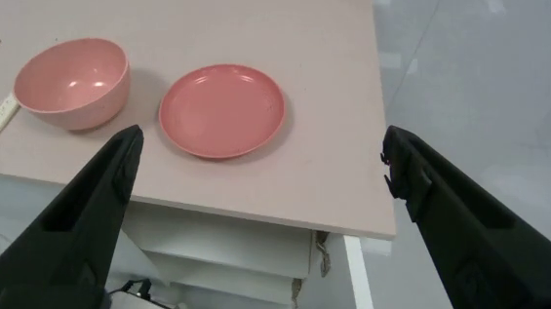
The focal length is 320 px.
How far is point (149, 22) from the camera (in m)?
0.584
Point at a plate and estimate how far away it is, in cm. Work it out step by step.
Location: (222, 103)
Edges: (159, 111), (284, 111)
Apparent span = 284 − 159 = 125 px
Physical span ≈ 16.7 cm
Distance from the camera = focal length × physical span / apparent span = 320 × 16.7 / 125 = 42.8 cm
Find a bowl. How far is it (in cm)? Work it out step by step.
Location: (73, 80)
Edges: (15, 84), (129, 84)
Apparent span = 129 − 15 = 114 px
Physical span ≈ 14.9 cm
Distance from the camera = focal length × physical span / apparent span = 320 × 14.9 / 114 = 41.8 cm
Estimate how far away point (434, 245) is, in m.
0.093
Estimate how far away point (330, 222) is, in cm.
33.7
